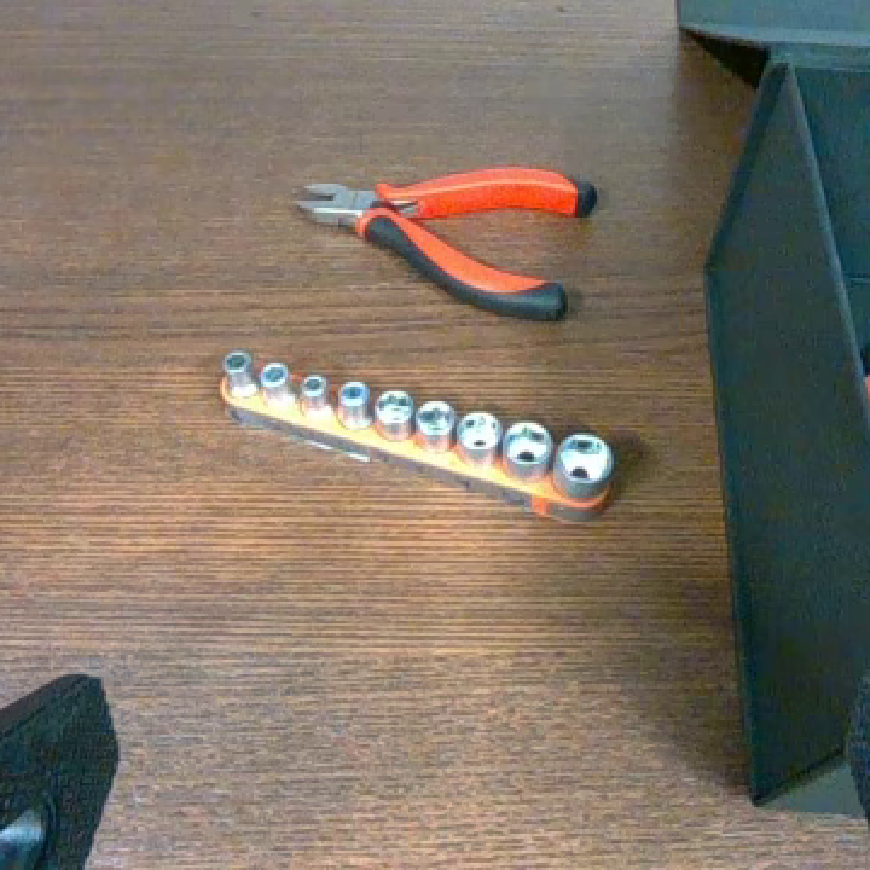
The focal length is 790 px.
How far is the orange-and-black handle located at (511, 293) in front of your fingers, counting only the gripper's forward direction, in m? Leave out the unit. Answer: 0.186
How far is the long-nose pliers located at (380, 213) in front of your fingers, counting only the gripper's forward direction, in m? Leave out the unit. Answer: 0.220
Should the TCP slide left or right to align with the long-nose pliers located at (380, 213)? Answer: left
